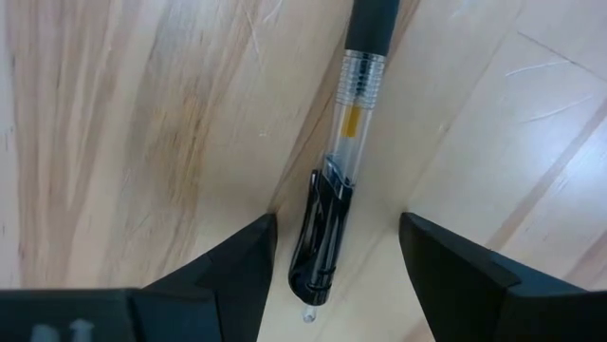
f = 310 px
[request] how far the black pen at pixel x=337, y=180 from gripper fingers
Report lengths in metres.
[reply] 0.026 m.
